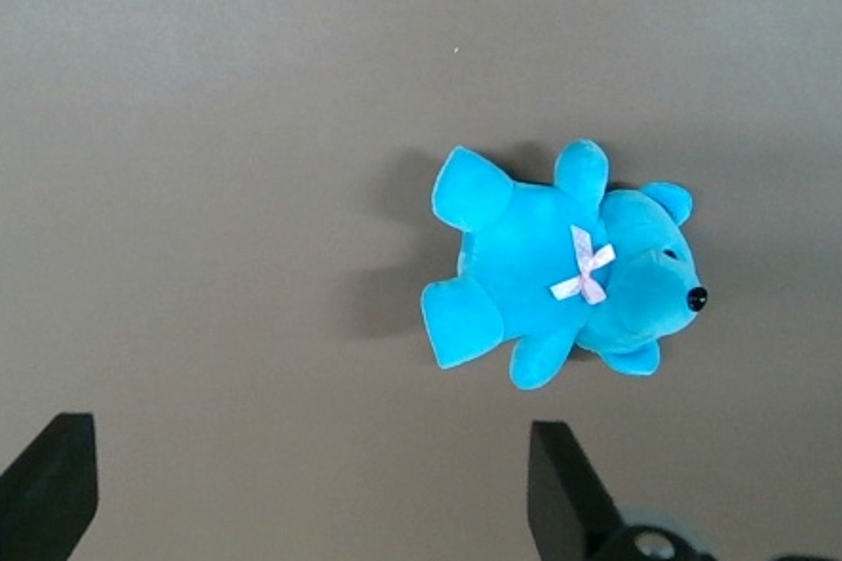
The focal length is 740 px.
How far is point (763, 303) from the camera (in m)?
0.543
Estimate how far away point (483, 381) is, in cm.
56.8
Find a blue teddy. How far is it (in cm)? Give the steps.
Location: (574, 261)
Opposite edges: (557, 159), (567, 357)
Size in pixels = √((567 - 557)² + (357 - 159)²) = 198 px
Actual size ≈ 14.2 cm
Distance = focal length · actual size / size in pixels = 740 · 14.2 / 198 = 53.1 cm
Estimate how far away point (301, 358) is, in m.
0.571
